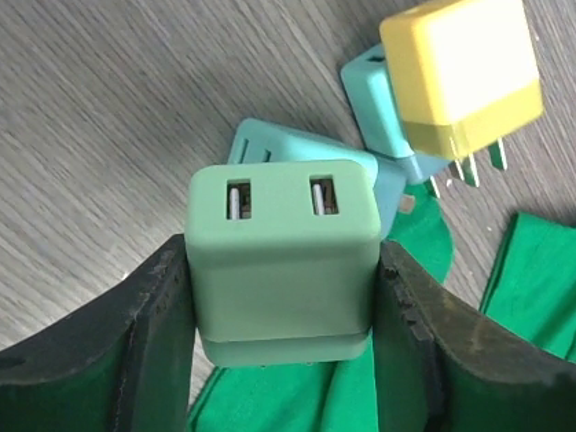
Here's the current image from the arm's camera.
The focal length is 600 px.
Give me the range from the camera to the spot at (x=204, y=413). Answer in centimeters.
About 22.1 centimeters.

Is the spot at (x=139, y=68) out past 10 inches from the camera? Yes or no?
no

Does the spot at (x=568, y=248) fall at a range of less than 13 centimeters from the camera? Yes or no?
no

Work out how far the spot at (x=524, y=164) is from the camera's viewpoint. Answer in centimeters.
26.6 centimeters or so.

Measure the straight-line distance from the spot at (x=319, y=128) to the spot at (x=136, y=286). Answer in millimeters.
Just about 118 millimeters.

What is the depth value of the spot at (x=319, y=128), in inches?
Approximately 8.4 inches.

